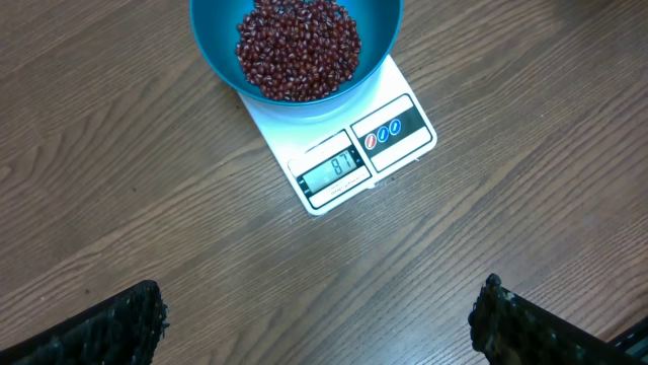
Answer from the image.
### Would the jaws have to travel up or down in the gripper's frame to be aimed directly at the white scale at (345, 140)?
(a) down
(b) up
(a) down

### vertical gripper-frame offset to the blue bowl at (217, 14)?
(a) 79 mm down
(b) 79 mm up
(b) 79 mm up

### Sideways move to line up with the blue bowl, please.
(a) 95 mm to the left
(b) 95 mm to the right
(a) 95 mm to the left

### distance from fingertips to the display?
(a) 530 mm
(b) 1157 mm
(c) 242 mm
(c) 242 mm

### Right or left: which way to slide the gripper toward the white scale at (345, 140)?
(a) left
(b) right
(b) right

